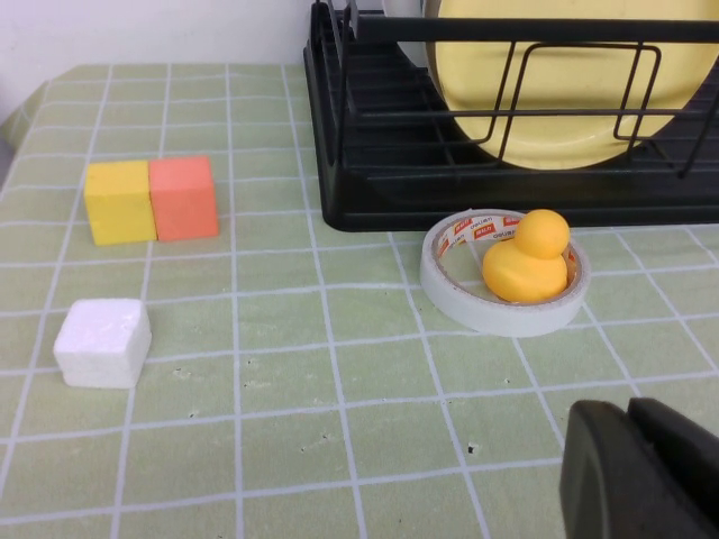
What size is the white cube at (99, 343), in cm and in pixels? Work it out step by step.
Physical size ≈ 4.5 cm
Endpoints: (54, 343), (149, 343)
Apparent size = 149 - 54 = 95 px
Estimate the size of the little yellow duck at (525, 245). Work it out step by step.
Physical size ≈ 5.0 cm
Endpoints: (525, 215), (525, 301)
Apparent size = 301 - 215 = 86 px
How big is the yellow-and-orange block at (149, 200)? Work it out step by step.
Physical size ≈ 7.4 cm
Endpoints: (86, 205), (215, 196)
Apparent size = sqrt((215 - 86)^2 + (205 - 196)^2) = 129 px
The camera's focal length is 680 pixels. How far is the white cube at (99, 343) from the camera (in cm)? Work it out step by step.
Distance from the camera = focal length * physical size / apparent size = 680 * 4.5 / 95 = 32.2 cm
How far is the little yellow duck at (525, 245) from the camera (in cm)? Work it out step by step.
Distance from the camera = focal length * physical size / apparent size = 680 * 5.0 / 86 = 39.5 cm
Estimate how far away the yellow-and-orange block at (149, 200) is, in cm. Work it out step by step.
Distance from the camera = focal length * physical size / apparent size = 680 * 7.4 / 129 = 39.0 cm
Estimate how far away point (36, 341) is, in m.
0.356
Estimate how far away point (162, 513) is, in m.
0.283
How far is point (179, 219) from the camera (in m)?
0.419
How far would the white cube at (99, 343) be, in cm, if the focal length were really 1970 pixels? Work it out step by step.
Distance from the camera = focal length * physical size / apparent size = 1970 * 4.5 / 95 = 93.3 cm
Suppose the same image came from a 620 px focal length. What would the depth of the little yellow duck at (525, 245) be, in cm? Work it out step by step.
Distance from the camera = focal length * physical size / apparent size = 620 * 5.0 / 86 = 36.0 cm
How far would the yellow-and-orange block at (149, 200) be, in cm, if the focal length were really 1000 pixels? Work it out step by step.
Distance from the camera = focal length * physical size / apparent size = 1000 * 7.4 / 129 = 57.4 cm
